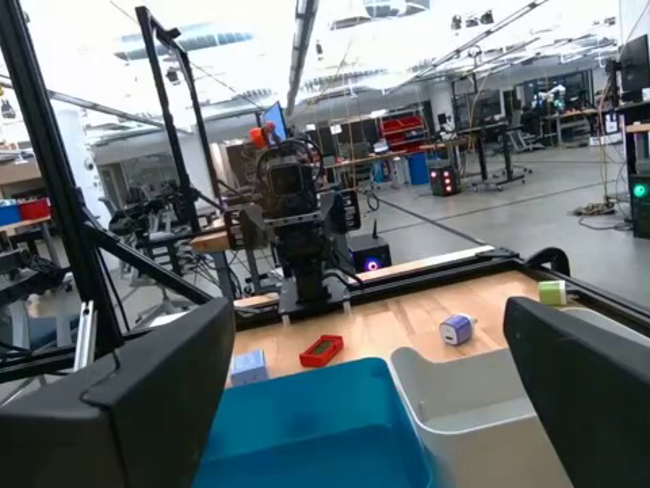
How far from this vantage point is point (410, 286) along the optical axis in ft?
2.55

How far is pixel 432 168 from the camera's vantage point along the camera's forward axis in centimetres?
578.9

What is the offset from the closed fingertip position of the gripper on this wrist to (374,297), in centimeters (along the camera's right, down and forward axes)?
(7.4, 7.6, 66.3)

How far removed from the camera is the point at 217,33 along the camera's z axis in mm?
4680

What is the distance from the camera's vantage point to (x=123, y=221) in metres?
1.87

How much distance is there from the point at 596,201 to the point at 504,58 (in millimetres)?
2067

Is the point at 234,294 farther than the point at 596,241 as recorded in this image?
No

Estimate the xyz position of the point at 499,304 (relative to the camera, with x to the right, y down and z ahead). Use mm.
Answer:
(260, 90, 649)

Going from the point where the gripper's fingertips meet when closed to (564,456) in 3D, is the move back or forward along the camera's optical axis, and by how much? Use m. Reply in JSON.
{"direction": "back", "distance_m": 0.024}

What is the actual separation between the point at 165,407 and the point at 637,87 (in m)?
4.68

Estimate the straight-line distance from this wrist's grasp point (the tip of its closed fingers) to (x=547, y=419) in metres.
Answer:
0.04

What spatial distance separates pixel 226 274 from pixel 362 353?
5.047ft

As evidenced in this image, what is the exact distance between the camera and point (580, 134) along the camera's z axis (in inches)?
223.19

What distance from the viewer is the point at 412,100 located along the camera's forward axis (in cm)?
543.0

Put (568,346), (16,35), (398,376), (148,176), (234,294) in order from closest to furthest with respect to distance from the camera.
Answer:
(568,346)
(398,376)
(16,35)
(234,294)
(148,176)

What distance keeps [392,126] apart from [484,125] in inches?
45.81

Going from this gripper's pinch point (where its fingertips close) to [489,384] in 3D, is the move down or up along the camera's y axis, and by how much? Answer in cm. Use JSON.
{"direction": "down", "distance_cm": 11.8}

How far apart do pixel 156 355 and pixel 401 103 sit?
5723mm

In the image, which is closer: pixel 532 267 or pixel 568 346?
pixel 568 346

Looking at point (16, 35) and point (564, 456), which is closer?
point (564, 456)

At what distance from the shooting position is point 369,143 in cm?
544.8

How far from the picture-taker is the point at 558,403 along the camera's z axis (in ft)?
0.28

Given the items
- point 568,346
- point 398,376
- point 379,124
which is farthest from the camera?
point 379,124

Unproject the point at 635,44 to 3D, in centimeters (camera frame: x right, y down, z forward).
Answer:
(263.2, -168.9, 360.7)

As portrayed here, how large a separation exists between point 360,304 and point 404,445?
1.268 ft

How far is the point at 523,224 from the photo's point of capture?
4.29 metres

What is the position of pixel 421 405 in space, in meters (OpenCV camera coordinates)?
(0.091, 0.152, 0.412)
